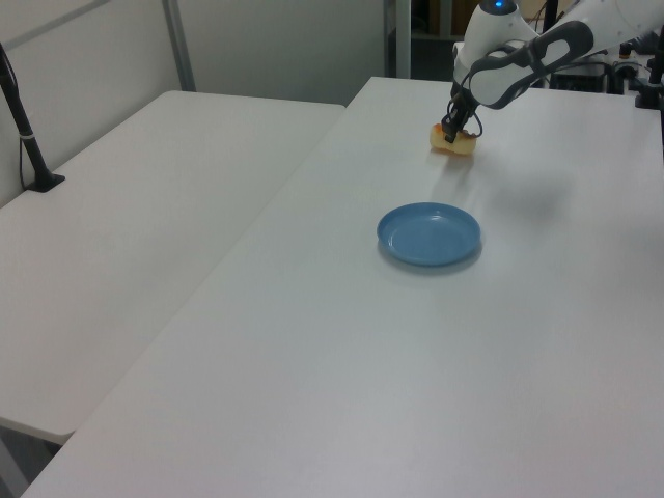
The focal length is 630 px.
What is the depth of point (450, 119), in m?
1.39
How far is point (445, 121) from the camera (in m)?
1.39
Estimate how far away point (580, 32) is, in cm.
101.7
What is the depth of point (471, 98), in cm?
134.6
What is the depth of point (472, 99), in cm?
135.0
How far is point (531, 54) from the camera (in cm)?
108.4
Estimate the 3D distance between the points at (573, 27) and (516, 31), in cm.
18.2
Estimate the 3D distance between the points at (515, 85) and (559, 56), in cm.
10.0
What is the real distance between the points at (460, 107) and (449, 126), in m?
0.05
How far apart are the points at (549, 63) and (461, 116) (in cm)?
34.6
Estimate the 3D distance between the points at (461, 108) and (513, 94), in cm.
22.9
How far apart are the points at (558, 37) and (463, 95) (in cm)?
32.3
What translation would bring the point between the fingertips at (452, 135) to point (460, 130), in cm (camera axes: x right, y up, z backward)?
1.6, 1.2, 0.4
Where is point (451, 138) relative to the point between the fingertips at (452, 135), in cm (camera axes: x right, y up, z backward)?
-0.7, -1.1, 2.3
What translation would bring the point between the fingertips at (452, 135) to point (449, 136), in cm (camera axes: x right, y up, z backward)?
-1.4, -0.8, 3.3
